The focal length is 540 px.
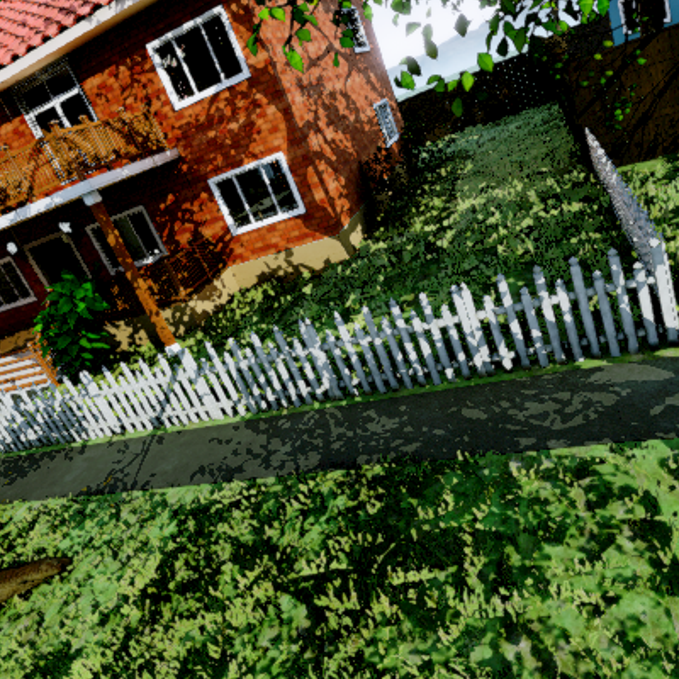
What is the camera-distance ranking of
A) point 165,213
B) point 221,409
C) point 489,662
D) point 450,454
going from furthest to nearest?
point 165,213
point 221,409
point 450,454
point 489,662

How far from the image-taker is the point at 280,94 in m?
10.8

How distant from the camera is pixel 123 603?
5381mm

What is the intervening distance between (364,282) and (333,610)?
7.12 meters

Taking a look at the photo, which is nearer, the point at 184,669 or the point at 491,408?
the point at 184,669

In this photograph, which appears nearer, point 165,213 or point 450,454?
point 450,454

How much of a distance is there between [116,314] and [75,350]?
6.49ft

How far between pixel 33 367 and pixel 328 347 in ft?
31.3

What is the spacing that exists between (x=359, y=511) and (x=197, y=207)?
942cm

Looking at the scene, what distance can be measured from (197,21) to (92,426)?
8077 millimetres

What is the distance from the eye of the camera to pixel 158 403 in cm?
919

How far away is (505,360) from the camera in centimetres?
636

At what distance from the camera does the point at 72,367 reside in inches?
442

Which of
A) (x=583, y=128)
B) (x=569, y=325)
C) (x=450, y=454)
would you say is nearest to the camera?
(x=450, y=454)

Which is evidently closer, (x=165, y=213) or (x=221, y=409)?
(x=221, y=409)

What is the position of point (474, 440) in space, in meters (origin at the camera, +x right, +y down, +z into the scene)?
(1.36, 1.00, 5.60)

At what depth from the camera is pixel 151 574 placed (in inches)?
226

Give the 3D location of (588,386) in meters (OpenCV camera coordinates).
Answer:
(2.57, 0.46, 5.68)

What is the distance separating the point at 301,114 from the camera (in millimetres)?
11438

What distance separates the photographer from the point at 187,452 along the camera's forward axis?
7631 mm

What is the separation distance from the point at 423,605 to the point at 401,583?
279 millimetres

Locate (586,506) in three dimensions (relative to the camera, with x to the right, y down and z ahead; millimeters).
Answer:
(1965, 1311, 4453)

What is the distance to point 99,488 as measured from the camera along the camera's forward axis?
7.68m
